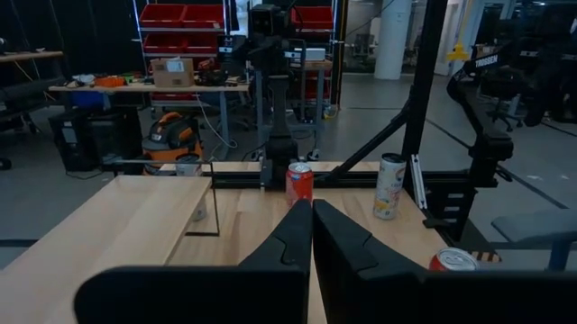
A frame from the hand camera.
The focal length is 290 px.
Operator: the slim can at (393, 163), width
Reply in plain English.
Robot: Side to side, the width of the slim can at (393, 163) is about 2 inches.
Operator: I'd like the distance from the camera to the slim can at (393, 163). Reply in plain English.
Robot: From the viewpoint of this photo, the slim can at (393, 163) is 26 inches away.
Operator: Tell me the actual length of the slim can at (393, 163). Reply in plain English.
Robot: A ruler laid along the slim can at (393, 163) would read about 6 inches.
